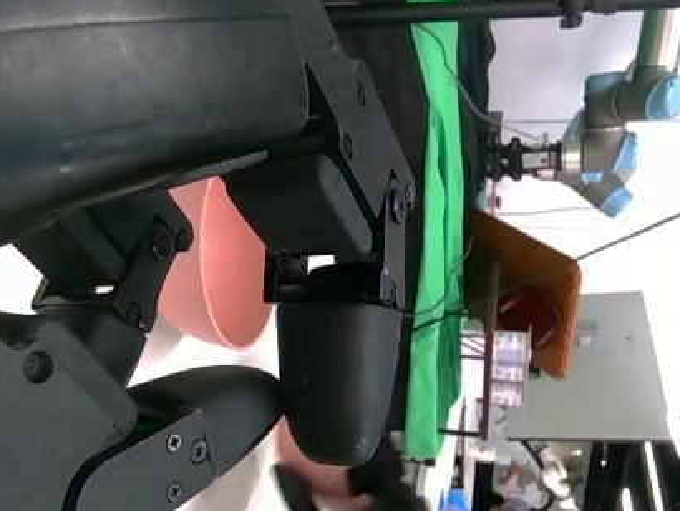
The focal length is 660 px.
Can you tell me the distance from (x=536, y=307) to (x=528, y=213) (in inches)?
36.98

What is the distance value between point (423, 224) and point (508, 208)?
46.50 inches

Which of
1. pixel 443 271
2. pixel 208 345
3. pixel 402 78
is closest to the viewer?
pixel 208 345

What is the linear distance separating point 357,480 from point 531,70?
1892mm

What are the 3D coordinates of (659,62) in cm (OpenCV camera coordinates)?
(56.6, -34.2, 120.2)

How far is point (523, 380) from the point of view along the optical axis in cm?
112.1

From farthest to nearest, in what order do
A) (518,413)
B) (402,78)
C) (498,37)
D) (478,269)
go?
(498,37), (518,413), (478,269), (402,78)

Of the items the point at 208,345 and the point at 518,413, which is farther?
the point at 518,413

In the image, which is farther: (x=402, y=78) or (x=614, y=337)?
(x=614, y=337)

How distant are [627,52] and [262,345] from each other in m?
1.802

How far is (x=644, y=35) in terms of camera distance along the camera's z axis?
3.981 ft

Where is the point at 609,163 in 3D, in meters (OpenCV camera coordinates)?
(0.527, -0.179, 1.315)

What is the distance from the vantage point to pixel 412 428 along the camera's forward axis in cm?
113.8

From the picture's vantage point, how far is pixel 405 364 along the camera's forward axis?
3.610ft

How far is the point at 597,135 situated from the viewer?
1302 mm

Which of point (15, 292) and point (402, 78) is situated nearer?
point (15, 292)

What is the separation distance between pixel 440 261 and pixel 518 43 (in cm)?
126.4

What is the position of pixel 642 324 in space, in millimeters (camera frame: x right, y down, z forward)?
(779, 179, 1701)

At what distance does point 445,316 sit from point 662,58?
60.7cm

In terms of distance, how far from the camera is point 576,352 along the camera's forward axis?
1629 mm

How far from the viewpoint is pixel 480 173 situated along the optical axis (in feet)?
4.675

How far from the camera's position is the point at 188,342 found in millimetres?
429

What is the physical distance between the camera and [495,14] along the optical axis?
803 millimetres
